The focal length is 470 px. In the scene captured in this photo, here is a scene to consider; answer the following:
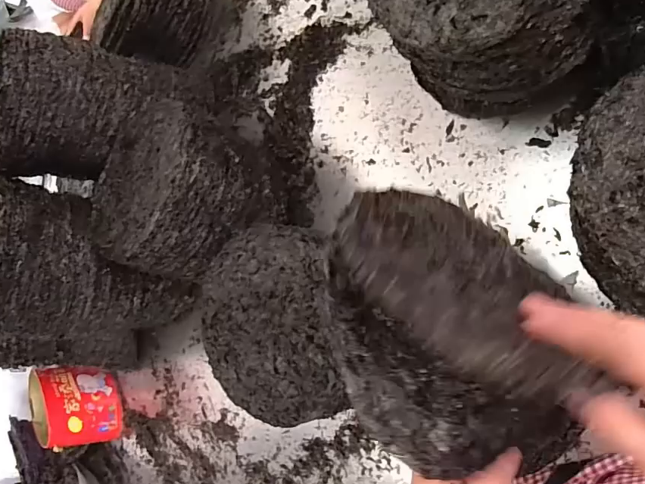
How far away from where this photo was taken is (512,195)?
418 millimetres

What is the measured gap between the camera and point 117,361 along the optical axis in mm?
777

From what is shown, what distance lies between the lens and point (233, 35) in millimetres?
738

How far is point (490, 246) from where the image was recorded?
1.036 ft

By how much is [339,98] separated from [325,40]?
97 mm

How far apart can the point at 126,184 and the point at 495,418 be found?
468 mm

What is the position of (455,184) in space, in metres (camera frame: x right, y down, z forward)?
(0.134, -0.060, 0.458)

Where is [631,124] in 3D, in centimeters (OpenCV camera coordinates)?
(23.3, -9.7, 29.4)

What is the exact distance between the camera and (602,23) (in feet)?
1.136

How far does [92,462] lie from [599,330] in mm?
1068

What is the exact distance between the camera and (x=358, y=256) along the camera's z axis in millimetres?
224

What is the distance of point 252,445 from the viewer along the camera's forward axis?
0.608m

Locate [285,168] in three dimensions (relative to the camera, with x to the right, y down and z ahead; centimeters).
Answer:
(-4.9, -9.3, 59.1)

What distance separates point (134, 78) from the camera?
0.625m

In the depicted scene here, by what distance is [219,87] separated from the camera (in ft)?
2.335
